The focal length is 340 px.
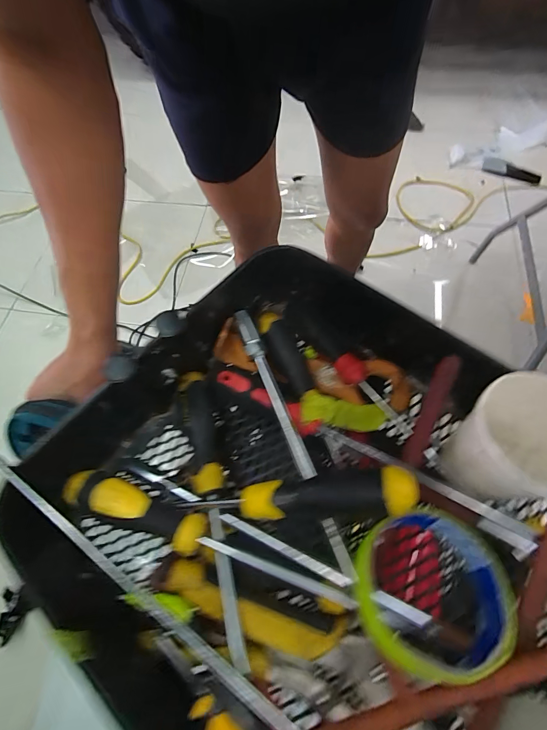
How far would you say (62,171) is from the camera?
29.8 cm

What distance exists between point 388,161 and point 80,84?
0.489 metres

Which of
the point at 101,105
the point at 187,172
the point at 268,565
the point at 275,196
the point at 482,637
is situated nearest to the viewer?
the point at 482,637

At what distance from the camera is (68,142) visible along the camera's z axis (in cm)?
28.7

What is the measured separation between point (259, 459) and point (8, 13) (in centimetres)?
37.7

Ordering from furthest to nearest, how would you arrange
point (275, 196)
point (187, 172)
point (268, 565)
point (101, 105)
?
point (187, 172)
point (275, 196)
point (101, 105)
point (268, 565)

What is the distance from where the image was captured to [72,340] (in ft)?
1.122

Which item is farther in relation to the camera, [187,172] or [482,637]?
[187,172]

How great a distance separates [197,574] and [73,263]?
295 millimetres

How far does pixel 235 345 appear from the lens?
0.323 meters

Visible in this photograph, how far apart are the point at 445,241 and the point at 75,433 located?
135.1 centimetres

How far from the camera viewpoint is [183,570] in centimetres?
24.2

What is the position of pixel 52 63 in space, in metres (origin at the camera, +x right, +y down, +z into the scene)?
(-0.169, -0.231, 0.258)

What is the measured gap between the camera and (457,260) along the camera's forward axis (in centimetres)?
121.9

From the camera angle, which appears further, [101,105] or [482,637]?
[101,105]

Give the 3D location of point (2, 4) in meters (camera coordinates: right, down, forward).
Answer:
(-0.184, -0.245, 0.229)

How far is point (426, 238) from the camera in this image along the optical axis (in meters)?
1.257

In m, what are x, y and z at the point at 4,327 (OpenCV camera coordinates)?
(-1.005, -0.141, 1.260)

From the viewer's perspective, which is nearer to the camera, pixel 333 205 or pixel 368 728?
pixel 368 728

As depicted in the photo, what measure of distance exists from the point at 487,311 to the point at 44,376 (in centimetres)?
125.4

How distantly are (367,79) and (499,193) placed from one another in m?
1.168

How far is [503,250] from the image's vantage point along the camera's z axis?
1.172 m

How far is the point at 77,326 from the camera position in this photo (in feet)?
1.112
